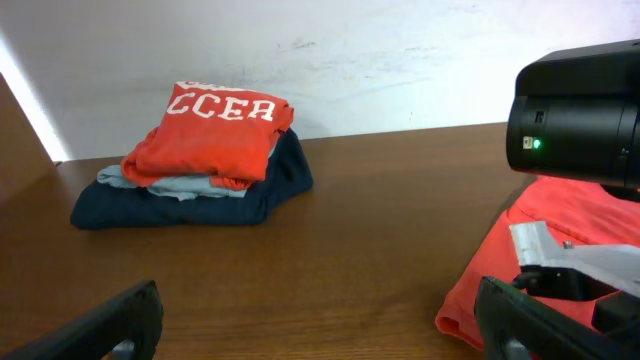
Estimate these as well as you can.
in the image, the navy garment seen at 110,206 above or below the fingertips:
Above.
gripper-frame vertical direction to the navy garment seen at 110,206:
Down.
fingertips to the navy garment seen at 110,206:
41.3 cm.
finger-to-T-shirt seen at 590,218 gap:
39.5 cm.
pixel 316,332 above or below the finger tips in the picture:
Below.
